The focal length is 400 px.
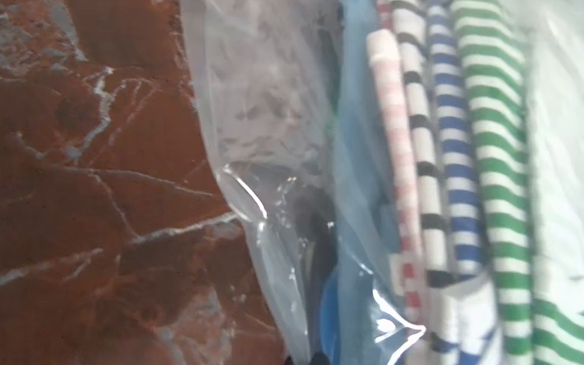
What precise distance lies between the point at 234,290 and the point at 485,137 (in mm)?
104

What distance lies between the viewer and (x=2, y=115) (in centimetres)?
12.9

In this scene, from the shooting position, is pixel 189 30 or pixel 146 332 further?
pixel 189 30

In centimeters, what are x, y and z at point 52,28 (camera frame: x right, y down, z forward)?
(-8.3, -5.0, 13.9)

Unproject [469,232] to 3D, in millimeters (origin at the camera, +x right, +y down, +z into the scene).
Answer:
(57, 15, 129)

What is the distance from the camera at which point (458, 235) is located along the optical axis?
12.9 cm

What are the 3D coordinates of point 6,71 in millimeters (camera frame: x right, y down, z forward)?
(-92, -34, 131)

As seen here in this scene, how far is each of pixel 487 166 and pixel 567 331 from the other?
0.178 ft

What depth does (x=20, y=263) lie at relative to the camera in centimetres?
12.7

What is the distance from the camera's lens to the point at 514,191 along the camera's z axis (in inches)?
5.18

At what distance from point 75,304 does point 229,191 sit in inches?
2.42

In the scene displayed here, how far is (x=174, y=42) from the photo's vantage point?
0.524 feet

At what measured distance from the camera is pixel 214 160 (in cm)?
16.1

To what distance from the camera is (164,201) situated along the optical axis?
0.150m

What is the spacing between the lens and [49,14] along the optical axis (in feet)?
0.457

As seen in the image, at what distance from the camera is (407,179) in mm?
133

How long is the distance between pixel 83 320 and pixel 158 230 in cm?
3.3

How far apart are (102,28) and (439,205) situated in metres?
0.133

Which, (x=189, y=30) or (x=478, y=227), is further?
(x=189, y=30)

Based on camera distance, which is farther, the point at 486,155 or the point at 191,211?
the point at 191,211
